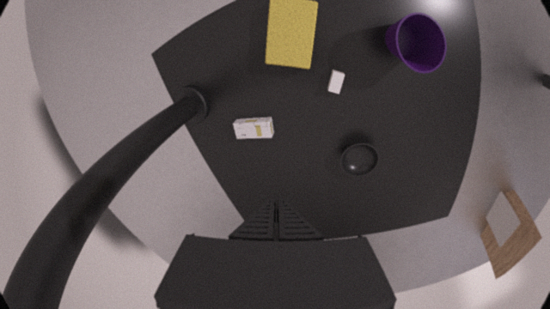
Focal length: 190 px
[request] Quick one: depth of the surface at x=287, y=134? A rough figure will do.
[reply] It's about 40 centimeters away.
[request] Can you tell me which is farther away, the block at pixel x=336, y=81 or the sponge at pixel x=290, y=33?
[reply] I think the block.
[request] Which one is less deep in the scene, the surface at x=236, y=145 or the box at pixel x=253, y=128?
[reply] It's the box at pixel x=253, y=128.
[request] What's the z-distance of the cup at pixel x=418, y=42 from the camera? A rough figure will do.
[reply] 22 centimeters.
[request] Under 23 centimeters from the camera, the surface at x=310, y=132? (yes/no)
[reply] no
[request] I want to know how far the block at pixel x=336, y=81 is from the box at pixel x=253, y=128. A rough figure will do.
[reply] I'd say 18 centimeters.
